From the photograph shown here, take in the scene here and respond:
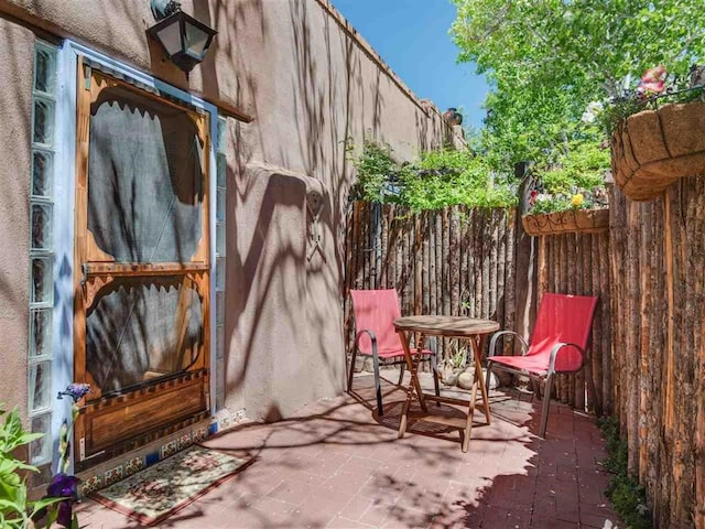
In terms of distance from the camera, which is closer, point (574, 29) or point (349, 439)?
point (349, 439)

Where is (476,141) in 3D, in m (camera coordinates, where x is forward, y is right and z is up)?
(8.46, 2.37, 2.35)

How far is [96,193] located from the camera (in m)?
2.59

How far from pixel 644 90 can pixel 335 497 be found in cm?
242

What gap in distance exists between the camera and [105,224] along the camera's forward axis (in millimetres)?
2631

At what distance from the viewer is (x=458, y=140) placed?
1102 cm

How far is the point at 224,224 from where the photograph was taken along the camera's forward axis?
349 centimetres

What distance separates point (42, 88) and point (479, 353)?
3.24 m

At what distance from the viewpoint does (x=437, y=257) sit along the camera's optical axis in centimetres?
500

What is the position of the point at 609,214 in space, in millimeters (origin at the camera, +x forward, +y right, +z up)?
(3578, 2077, 405)

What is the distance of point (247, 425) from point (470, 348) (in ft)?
8.21

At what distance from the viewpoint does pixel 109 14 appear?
99.7 inches

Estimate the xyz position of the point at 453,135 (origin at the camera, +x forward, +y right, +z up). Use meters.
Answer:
(10.48, 2.39, 3.06)

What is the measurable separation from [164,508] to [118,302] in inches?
47.7

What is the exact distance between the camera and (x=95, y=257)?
253cm

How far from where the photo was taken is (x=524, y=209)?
4520mm

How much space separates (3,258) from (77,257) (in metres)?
0.36

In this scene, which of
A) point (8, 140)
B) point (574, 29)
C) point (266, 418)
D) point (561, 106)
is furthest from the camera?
point (561, 106)

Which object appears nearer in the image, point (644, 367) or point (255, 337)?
point (644, 367)

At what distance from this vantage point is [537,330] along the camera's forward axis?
13.3 ft

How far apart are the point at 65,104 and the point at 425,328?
264 cm

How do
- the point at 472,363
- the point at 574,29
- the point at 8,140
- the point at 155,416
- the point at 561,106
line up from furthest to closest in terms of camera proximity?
the point at 561,106 → the point at 574,29 → the point at 472,363 → the point at 155,416 → the point at 8,140

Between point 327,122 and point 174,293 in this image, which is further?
point 327,122
